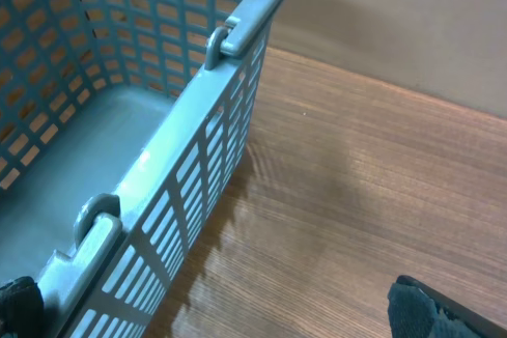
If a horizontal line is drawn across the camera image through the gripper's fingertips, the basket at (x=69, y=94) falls above it.
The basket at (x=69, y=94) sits 16.6 in from the gripper's fingertips.
